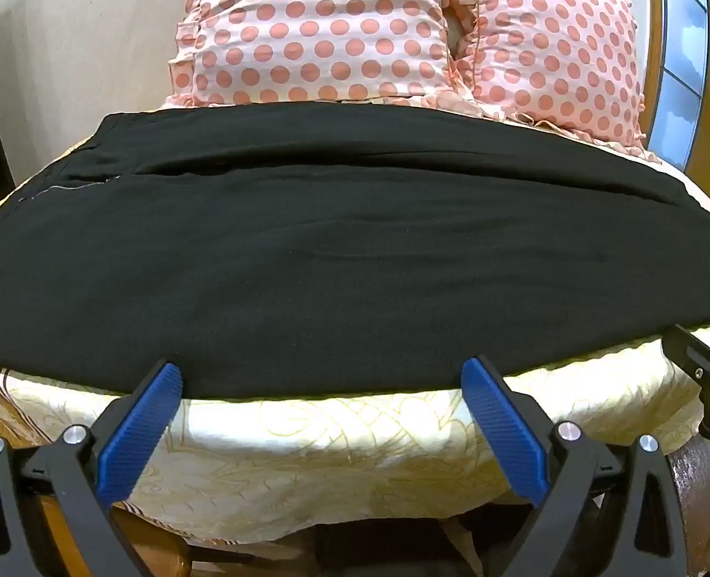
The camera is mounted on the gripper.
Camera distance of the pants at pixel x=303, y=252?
Maybe 6.2 in.
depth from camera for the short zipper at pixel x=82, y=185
Approximately 8.7 in.
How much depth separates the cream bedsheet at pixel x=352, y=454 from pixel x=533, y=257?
2.6 in farther.
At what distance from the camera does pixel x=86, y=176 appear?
Maybe 9.0 in.
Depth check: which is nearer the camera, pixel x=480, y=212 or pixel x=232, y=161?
Pixel x=480, y=212.
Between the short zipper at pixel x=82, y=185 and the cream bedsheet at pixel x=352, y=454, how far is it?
Straight line: 12.2 in.
